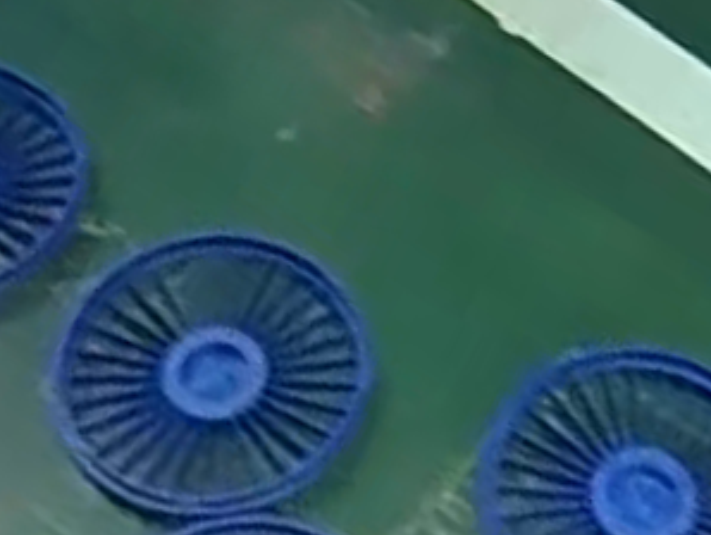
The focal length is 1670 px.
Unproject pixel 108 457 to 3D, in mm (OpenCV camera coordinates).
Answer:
(-68, 52, 471)

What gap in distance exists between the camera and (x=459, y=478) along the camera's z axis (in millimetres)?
473

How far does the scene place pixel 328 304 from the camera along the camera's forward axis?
49.3 cm

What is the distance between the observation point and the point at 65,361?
480mm

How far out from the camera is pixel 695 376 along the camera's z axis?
1.560 ft

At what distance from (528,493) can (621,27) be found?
0.182m

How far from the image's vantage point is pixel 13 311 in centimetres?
50.2

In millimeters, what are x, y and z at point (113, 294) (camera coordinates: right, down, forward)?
(-70, 8, 491)

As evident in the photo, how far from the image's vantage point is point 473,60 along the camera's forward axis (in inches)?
22.17

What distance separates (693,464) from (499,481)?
0.178 feet

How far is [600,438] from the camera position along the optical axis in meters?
0.466

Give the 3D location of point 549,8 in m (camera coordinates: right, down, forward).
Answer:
(0.067, -0.089, 0.568)

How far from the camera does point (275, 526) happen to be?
455 mm

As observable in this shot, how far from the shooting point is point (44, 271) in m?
0.506
